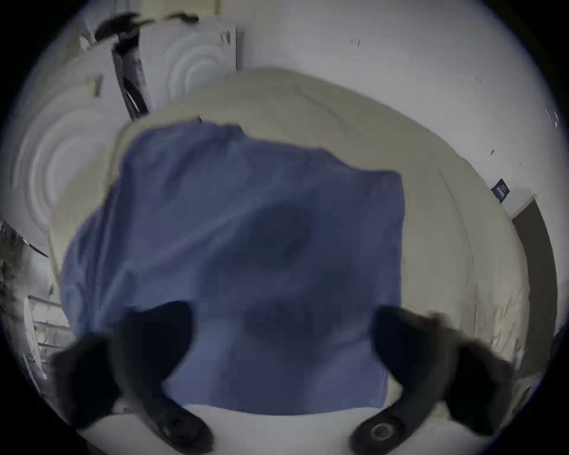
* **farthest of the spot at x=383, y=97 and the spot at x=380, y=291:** The spot at x=383, y=97.
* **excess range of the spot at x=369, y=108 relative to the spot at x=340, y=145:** 15.7 centimeters.
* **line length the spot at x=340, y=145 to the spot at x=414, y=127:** 49.7 centimeters.
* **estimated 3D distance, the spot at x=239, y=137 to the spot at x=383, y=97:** 86.2 centimeters.
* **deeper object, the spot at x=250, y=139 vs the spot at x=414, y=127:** The spot at x=414, y=127.
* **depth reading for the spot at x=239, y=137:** 22.4 centimeters.
